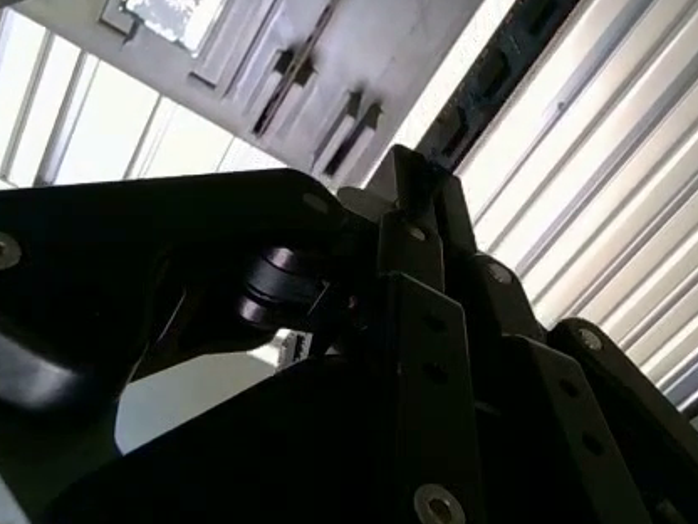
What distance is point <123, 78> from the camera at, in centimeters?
Approximately 31.1 cm.

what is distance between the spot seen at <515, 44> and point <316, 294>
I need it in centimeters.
Approximately 6.8 cm.

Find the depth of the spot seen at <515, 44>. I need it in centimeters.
Approximately 13.3 cm.

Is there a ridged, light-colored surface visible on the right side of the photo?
Yes, there is.

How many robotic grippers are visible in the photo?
One gripper.

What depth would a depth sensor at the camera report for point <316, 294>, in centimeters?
Approximately 11.1 cm.

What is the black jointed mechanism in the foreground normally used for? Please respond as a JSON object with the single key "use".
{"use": "grasping and holding objects"}

